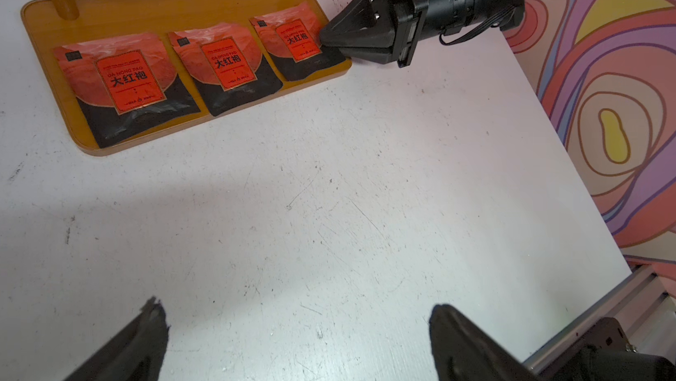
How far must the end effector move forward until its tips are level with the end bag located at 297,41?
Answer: about 281 mm
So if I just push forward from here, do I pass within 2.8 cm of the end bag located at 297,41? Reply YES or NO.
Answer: NO
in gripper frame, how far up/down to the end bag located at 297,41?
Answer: up by 62 mm
